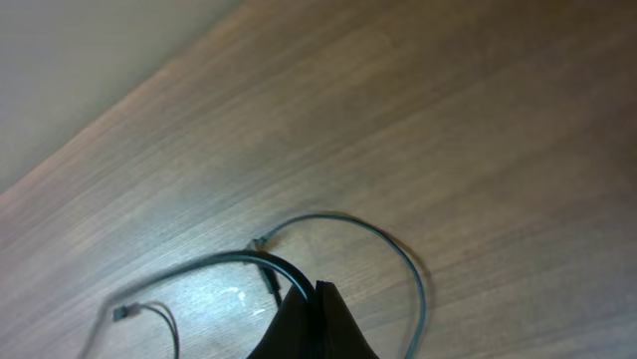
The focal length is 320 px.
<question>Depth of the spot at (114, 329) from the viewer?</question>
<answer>Depth: 0.409 m.</answer>
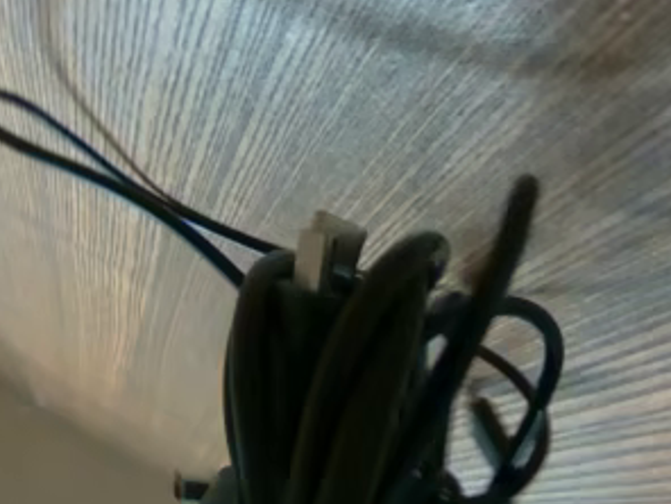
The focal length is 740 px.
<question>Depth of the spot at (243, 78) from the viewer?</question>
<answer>Depth: 0.173 m.</answer>
